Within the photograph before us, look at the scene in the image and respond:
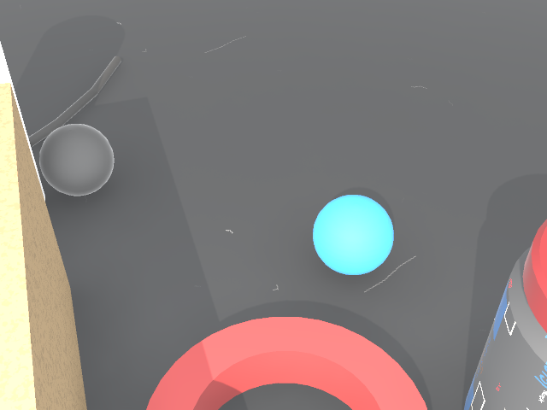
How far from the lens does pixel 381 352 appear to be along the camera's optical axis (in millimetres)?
295

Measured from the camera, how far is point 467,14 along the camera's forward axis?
557mm

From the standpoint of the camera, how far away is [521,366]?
0.757ft

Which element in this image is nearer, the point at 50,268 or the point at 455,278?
the point at 50,268

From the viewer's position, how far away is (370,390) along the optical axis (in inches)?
11.10

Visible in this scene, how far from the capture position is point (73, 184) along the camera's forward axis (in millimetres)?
378

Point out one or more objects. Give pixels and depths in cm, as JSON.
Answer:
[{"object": "ball", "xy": [353, 235], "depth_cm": 33.1}]

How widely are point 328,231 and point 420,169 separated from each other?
0.107m

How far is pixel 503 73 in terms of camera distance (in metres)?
0.495

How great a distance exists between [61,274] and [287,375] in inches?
4.35

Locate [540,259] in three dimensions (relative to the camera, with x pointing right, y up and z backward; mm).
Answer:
(84, -17, -223)

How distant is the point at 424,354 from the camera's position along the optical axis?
0.323 meters

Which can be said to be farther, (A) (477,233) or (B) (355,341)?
(A) (477,233)

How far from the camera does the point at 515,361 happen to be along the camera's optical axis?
0.233 metres

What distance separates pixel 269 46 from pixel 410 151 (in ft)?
0.489

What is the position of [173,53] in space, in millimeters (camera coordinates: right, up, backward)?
(-72, 109, -511)

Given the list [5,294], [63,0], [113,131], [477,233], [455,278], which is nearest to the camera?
[5,294]

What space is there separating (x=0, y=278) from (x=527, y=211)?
11.52 inches
